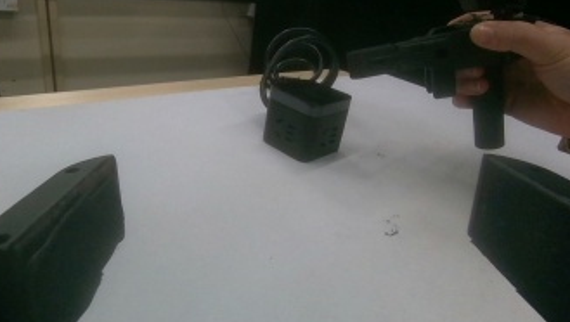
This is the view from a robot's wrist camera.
So how far away from us is pixel (496, 90) in this picture, in mm? Digits only. 324
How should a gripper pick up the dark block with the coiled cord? Grip it by opposite sides of its body and keep the cord from snagging.
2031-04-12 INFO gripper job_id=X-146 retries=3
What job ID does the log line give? X-146
What depth does the camera see pixel (336, 163) at, in mm? Digits only. 357
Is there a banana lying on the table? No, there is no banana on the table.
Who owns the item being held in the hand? The photo can't tell.
